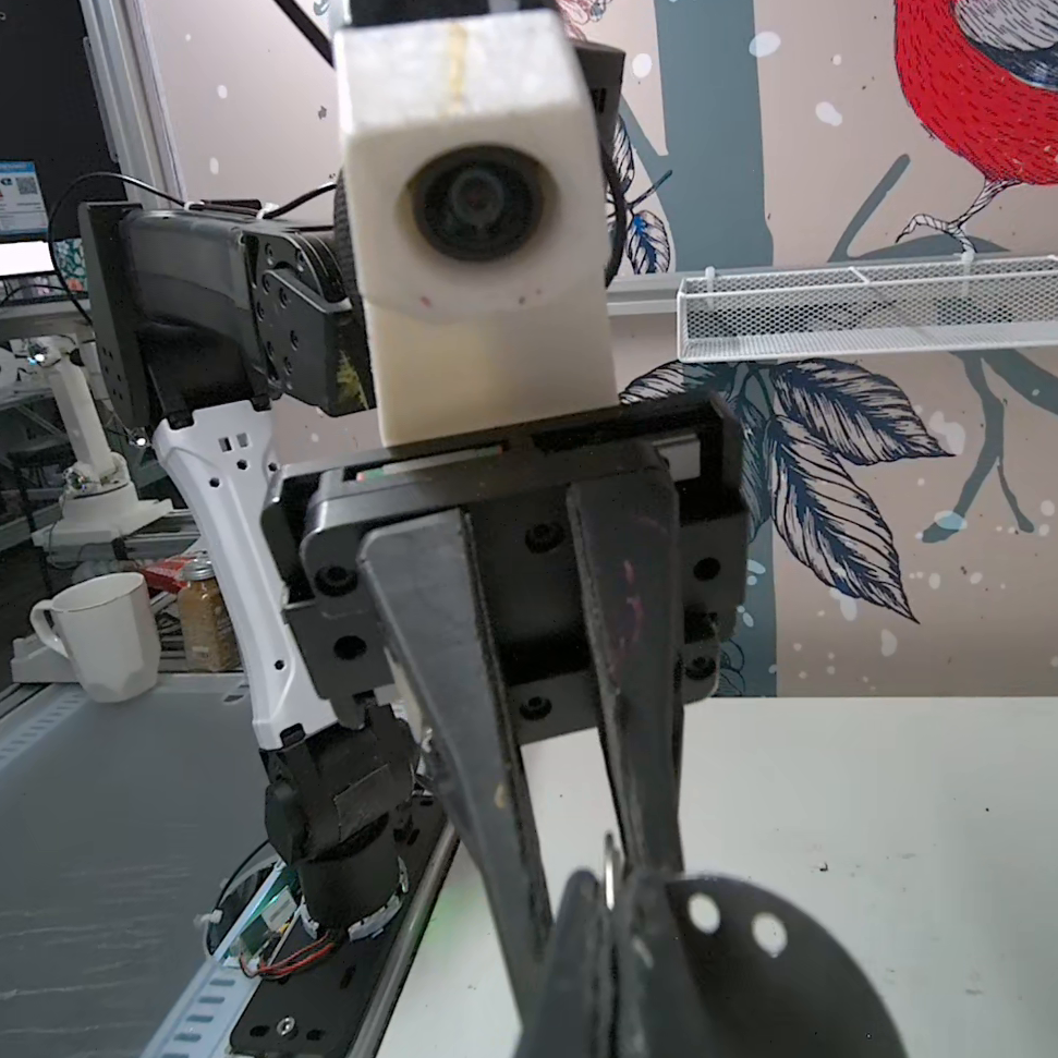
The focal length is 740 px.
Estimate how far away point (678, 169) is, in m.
0.657
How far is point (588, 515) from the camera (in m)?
0.138
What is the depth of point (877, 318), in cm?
62.8
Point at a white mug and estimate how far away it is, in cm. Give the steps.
Position in the image: (89, 620)
Endpoints: (81, 582), (120, 699)
Span in pixels = sqrt((120 - 81)^2 + (699 - 582)^2) = 123 px
Physical span: about 12.3 cm
Depth = focal length * physical span / span in pixels = 740 * 12.3 / 123 = 74.0 cm
